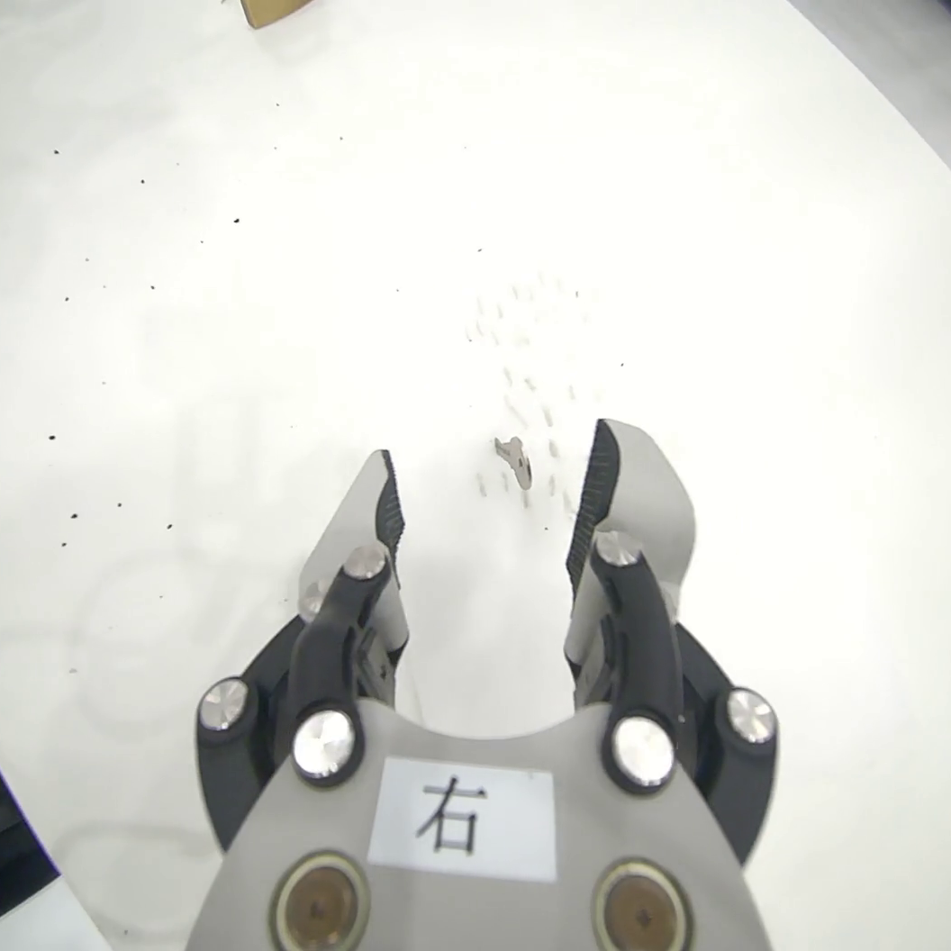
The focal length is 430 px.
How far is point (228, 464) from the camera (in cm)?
16.5
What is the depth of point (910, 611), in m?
0.172
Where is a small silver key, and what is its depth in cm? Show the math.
Pixel: (511, 450)
Endpoints: (506, 442), (529, 487)
Size in the image = √((529 − 506)² + (487 − 442)²) = 51 px
Actual size ≈ 2.0 cm
Depth = focal length × actual size ÷ size in the image = 430 × 2.0 ÷ 51 = 16.9 cm
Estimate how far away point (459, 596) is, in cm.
15.9
